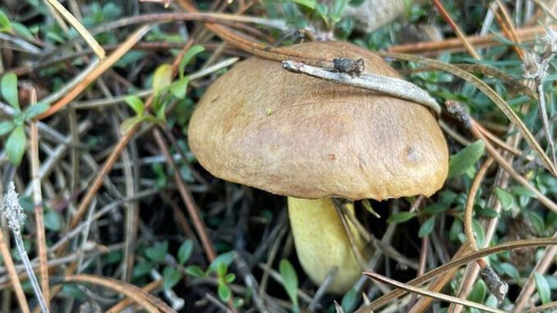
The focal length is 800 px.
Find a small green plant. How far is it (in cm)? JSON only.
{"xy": [160, 92], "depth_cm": 23.5}
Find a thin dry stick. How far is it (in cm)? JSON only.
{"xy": [116, 154], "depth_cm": 24.7}
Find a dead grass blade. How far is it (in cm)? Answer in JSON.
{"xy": [39, 214], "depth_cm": 23.1}
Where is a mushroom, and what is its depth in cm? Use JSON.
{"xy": [319, 148], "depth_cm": 19.3}
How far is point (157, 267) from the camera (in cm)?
24.9
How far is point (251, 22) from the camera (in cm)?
25.6
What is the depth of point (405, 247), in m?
0.25
